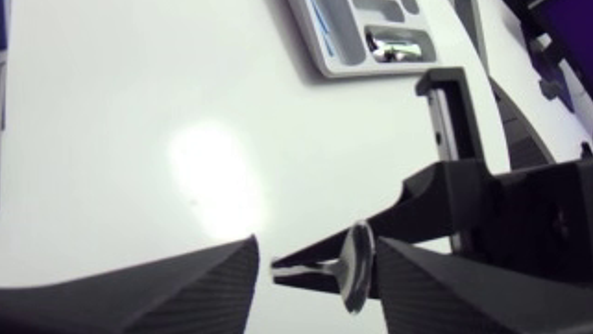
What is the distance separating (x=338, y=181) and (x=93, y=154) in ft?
0.862

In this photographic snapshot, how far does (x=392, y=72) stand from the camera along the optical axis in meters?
0.572

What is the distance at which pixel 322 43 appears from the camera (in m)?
0.471

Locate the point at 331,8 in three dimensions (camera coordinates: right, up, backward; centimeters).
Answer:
(4.7, 21.7, -54.1)

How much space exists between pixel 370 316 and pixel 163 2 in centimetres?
39.8

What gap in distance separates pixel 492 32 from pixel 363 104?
704 millimetres

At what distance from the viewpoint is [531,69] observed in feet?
3.690

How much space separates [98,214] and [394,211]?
23.5cm

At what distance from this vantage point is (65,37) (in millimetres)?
321

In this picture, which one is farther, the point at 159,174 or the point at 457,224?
the point at 159,174

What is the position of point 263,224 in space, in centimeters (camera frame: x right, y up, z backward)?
(-3.1, -5.4, -38.9)

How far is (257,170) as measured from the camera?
1.326ft

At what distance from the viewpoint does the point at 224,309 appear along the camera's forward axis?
0.083 metres

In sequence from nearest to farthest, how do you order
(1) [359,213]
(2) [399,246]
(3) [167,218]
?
(2) [399,246]
(3) [167,218]
(1) [359,213]

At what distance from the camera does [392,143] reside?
54.7 centimetres

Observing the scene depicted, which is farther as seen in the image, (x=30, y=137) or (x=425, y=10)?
(x=425, y=10)

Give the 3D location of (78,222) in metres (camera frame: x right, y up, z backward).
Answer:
(-0.166, -0.044, -0.288)

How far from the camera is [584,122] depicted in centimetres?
139.8

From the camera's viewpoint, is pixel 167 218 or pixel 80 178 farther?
pixel 167 218

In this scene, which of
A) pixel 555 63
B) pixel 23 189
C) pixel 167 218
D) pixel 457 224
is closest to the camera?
pixel 457 224

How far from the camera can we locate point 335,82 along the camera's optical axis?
1.702 ft

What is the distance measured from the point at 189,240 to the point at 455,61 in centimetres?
64.4

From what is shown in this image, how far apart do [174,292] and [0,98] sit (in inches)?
7.25
